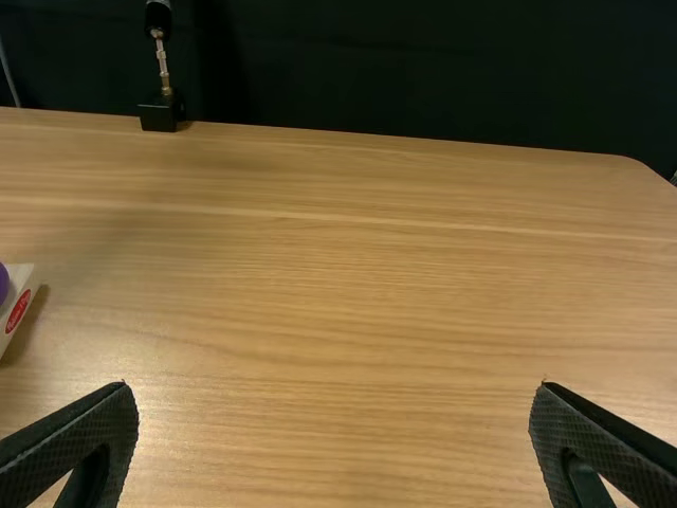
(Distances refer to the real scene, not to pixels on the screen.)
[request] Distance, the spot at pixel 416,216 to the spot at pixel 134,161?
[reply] Roughly 33.3 centimetres.
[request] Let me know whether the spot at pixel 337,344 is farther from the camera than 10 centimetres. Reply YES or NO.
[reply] YES
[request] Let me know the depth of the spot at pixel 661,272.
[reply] Around 38.8 centimetres.
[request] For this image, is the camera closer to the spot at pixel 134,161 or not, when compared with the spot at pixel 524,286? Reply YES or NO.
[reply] NO
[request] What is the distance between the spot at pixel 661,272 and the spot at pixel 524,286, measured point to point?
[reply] The distance is about 15.2 centimetres.
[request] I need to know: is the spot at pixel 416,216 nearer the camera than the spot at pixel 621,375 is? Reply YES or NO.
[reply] NO
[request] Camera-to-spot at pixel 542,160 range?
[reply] 57.9 centimetres or so.
